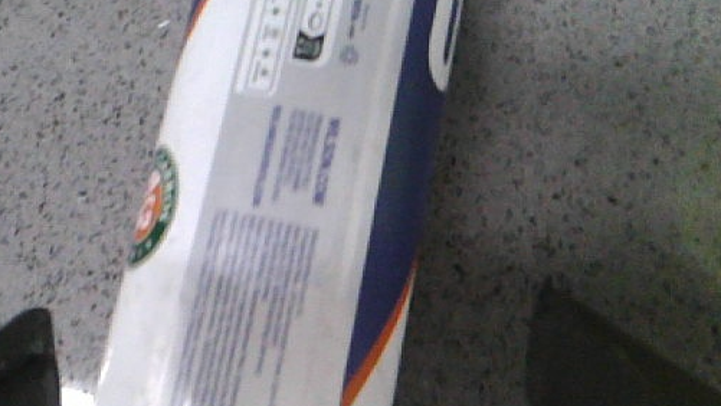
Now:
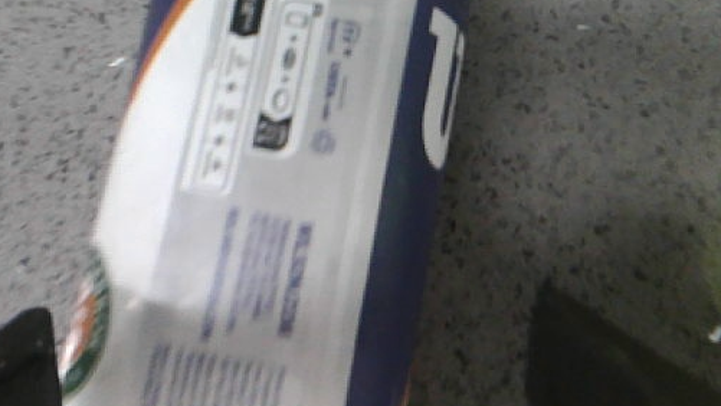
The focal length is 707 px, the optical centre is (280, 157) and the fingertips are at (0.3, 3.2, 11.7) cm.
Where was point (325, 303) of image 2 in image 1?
[350, 181]
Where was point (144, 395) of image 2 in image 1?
[207, 249]
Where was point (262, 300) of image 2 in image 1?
[300, 176]
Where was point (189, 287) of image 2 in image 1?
[242, 166]
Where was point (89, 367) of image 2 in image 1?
[159, 237]
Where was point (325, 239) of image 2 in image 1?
[350, 131]
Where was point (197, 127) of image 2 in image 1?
[249, 43]
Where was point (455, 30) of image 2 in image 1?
out of view
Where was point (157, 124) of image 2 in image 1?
[215, 44]
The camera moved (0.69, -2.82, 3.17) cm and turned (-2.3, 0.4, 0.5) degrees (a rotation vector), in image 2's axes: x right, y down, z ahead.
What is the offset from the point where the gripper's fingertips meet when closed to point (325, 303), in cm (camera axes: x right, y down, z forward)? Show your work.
Same point in image 1: (350, 181)
Lens distortion: small
Without the rotation = (350, 181) rotated by (2.3, -0.4, -0.5) degrees = (345, 152)
Parallax in y = 152 - 303 = -151 px
Pixels from centre = 152 - 157 = -5 px
Depth = (focal length * move down - pixels from centre * move ahead) / parallax = (707 * (-2.82) - (-5) * 3.17) / (-151) = (-1993.74 - (-15.85)) / (-151) = -1977.89 / (-151) = 13.1 cm
Right of the camera = (x - centre x) * depth / focal length = (325 - 280) * 13.1 / 707 = 0.8 cm
Down from the camera = (y - centre y) * depth / focal length = (303 - 157) * 13.1 / 707 = 2.7 cm
Offset = (right, down, depth) - fingertips = (0.8, 2.7, 13.1) - (0.3, 3.2, 11.7) = (0.5, -0.5, 1.4) cm
If I closed now, would that point be between the fingertips? maybe
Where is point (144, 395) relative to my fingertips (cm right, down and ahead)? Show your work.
Same point in image 1: (207, 249)
Lens distortion: small
Without the rotation = (207, 249) rotated by (2.3, -0.4, -0.5) degrees = (203, 221)
Parallax in y = 221 - 395 = -174 px
Pixels from centre = 221 - 157 = 64 px
Depth = (focal length * move down - pixels from centre * move ahead) / parallax = (707 * (-2.82) - 64 * 3.17) / (-174) = (-1993.74 - 202.88) / (-174) = -2196.62 / (-174) = 12.6 cm
Right of the camera = (x - centre x) * depth / focal length = (144 - 280) * 12.6 / 707 = -2.4 cm
Down from the camera = (y - centre y) * depth / focal length = (395 - 157) * 12.6 / 707 = 4.2 cm
Offset = (right, down, depth) - fingertips = (-2.4, 4.2, 12.6) - (0.3, 3.2, 11.7) = (-2.7, 1.0, 0.9) cm
If I closed now, would that point be between the fingertips? maybe
